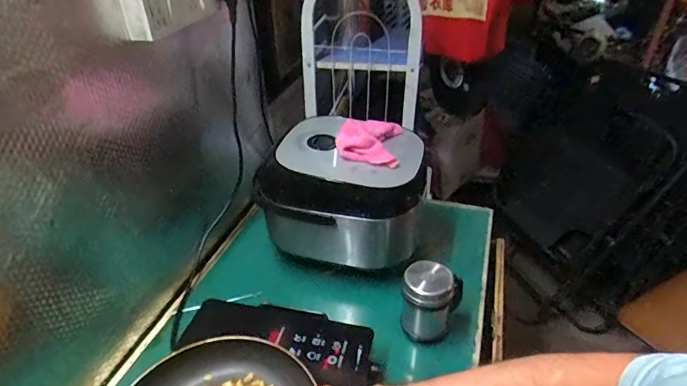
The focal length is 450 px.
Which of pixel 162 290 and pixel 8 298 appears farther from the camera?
pixel 162 290

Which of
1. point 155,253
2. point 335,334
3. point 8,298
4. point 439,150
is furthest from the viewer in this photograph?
point 439,150

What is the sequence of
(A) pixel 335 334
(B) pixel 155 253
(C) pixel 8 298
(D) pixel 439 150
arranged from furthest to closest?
(D) pixel 439 150 > (B) pixel 155 253 > (A) pixel 335 334 > (C) pixel 8 298

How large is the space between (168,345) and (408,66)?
33.06 inches

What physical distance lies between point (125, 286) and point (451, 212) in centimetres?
72.4

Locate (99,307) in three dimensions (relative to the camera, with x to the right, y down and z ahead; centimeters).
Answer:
(-40.3, 18.8, 73.7)

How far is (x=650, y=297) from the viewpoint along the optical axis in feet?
5.51

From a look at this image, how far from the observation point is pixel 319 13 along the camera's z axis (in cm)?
130.5

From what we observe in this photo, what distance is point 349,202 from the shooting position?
2.824 feet

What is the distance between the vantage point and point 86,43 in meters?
0.63

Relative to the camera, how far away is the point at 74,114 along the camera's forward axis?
0.63 metres

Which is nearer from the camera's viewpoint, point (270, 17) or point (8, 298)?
point (8, 298)

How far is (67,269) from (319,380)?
41.5 centimetres

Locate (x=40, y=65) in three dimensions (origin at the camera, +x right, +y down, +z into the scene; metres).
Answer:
(-0.385, -0.162, 0.568)

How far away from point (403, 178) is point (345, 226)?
0.14 m

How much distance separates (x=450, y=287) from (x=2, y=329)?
0.66 metres

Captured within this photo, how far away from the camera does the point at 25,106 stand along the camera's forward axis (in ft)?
1.83

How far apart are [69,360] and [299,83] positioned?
34.37 inches

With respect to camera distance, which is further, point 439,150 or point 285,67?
point 439,150

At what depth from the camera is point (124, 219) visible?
76.3 cm

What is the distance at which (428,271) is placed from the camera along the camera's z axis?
2.545ft

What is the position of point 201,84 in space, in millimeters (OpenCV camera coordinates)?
(-287, -219, 903)

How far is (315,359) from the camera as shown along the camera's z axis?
27.85 inches
